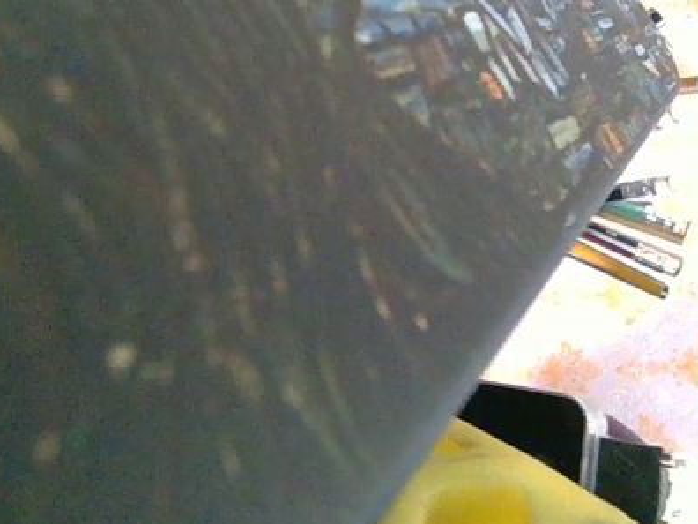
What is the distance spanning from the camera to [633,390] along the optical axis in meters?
0.66

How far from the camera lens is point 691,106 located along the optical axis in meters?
0.67

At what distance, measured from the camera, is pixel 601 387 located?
671 millimetres

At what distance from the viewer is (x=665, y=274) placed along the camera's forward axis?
32.7 centimetres

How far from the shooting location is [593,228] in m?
0.32

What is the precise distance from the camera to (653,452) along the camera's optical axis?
19.3 centimetres

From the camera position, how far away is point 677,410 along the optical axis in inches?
25.47

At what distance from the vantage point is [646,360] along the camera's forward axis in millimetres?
661

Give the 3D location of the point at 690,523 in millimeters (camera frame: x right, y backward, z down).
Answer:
(301, -633, 229)

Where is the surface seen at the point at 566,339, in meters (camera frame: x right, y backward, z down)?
(0.212, -0.686, 0.075)

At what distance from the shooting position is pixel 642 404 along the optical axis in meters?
0.66

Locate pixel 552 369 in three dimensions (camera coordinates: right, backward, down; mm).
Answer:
(198, -687, 103)
